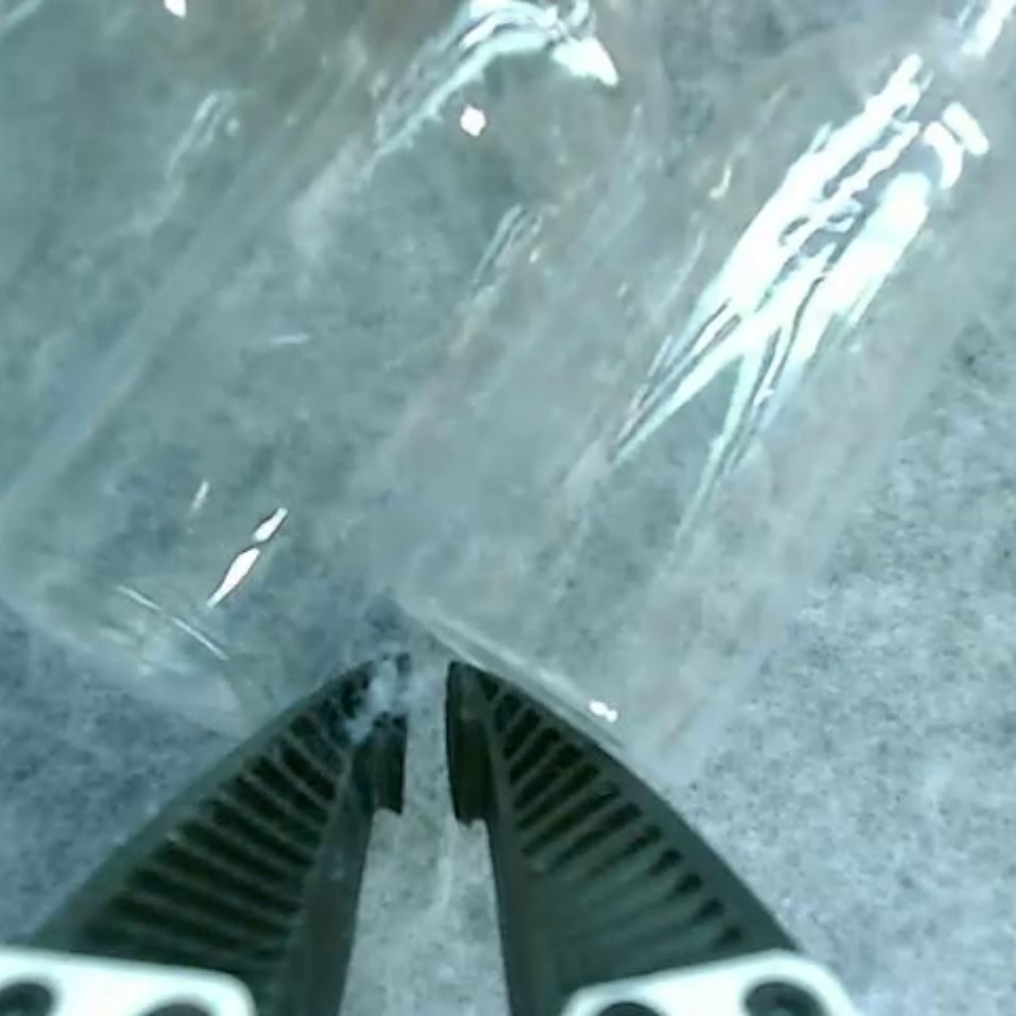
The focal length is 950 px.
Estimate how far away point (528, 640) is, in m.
0.133
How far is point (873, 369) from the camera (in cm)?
14.4
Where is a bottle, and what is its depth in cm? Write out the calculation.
Pixel: (672, 401)
Opposite edges: (560, 222), (896, 428)
Size in the image = sqrt((896 - 560)^2 + (428 - 222)^2) = 394 px
Real size ≈ 5.9 cm
Depth = focal length * real size / size in the image = 950 * 5.9 / 394 = 14.2 cm
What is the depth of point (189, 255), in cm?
13.3
